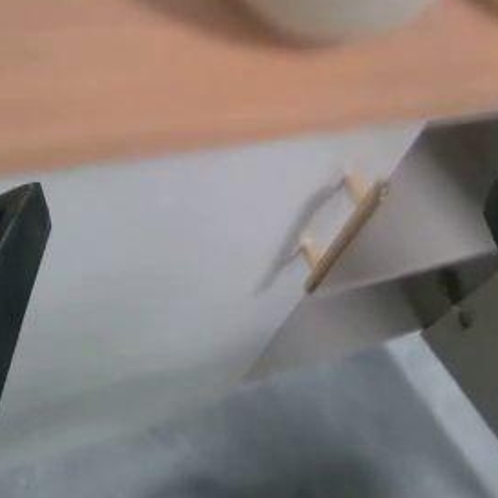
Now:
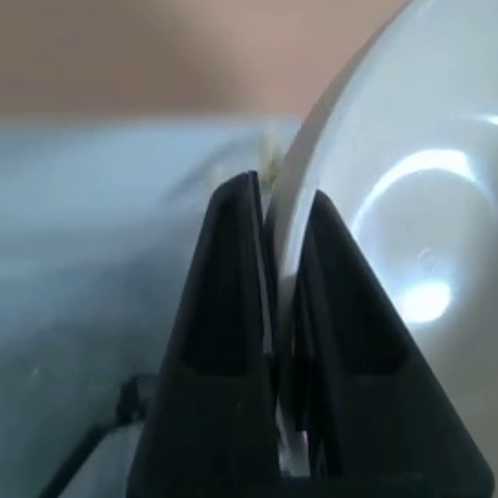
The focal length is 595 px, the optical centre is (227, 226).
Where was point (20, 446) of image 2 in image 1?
out of view
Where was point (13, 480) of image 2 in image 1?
out of view
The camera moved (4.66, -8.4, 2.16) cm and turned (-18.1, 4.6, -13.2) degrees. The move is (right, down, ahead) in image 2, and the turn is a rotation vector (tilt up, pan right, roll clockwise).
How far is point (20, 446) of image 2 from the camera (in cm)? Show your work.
Match in image 1: out of view, so can't triangulate
Depth by eye ~ 88.5 cm
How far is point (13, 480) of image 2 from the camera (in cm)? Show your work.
Match in image 1: out of view, so can't triangulate
Depth by eye ~ 87.6 cm
